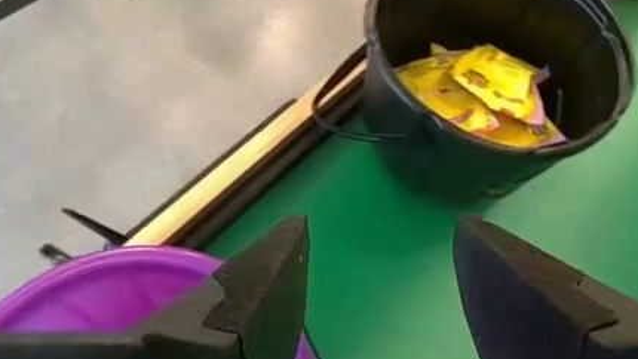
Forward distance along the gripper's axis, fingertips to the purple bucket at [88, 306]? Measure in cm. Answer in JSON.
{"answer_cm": 10.1}
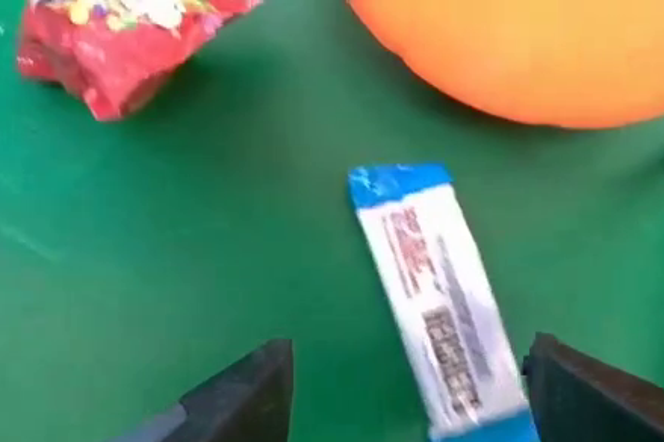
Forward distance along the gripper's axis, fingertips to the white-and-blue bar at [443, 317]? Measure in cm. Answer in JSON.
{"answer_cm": 3.7}
